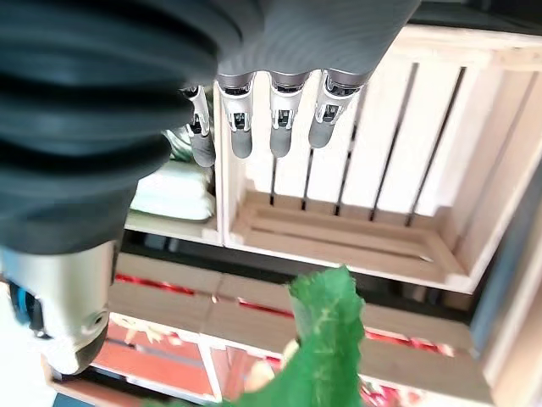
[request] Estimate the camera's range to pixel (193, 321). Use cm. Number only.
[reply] 47.2
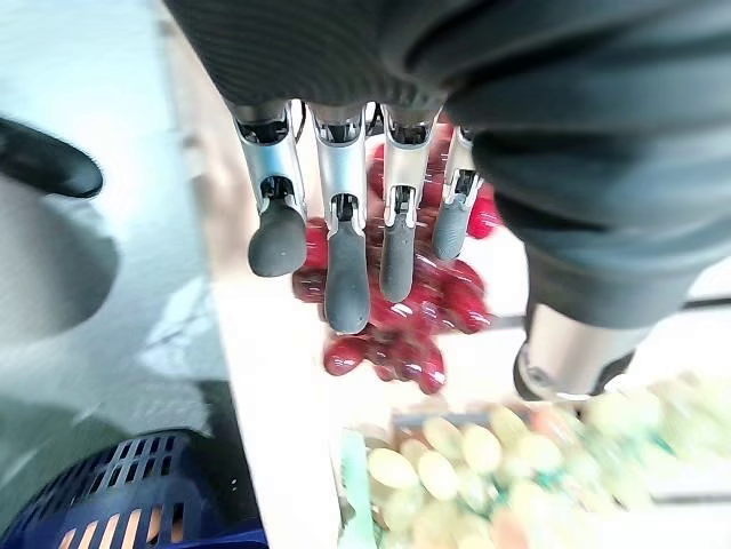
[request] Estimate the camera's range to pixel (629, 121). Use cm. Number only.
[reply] 3.9
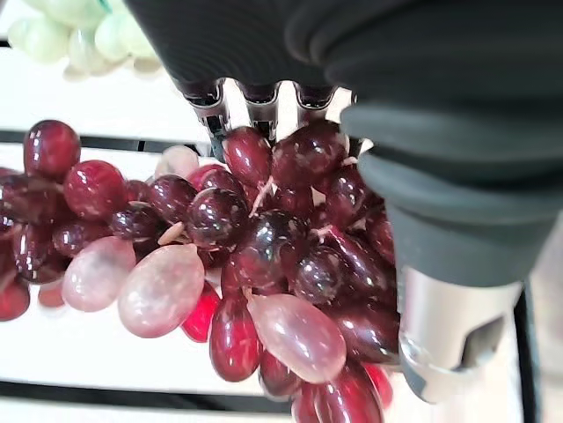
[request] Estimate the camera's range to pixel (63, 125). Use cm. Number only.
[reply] 12.4
